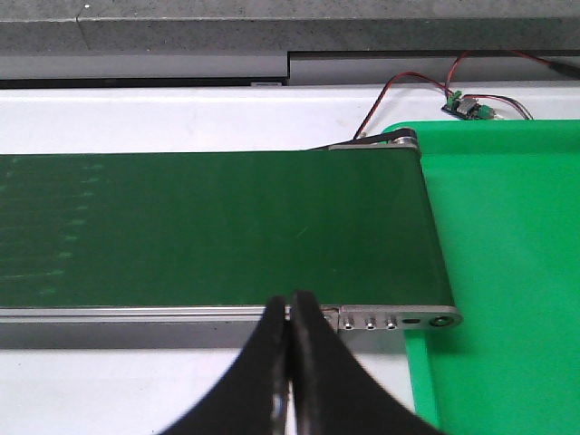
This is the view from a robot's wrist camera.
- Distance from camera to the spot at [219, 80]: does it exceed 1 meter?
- No
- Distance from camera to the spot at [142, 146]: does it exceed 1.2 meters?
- No
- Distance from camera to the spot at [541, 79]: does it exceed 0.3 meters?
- Yes
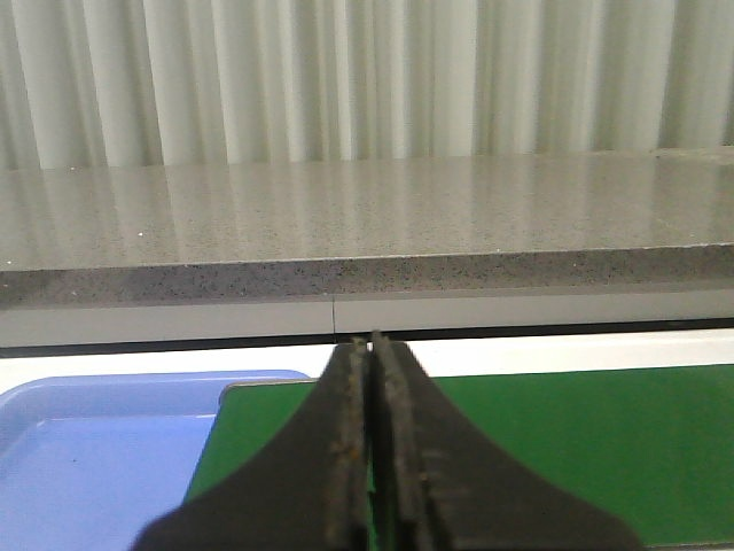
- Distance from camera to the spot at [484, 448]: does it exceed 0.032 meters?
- Yes
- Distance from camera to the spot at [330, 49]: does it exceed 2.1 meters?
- No
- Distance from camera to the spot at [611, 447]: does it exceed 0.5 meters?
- No
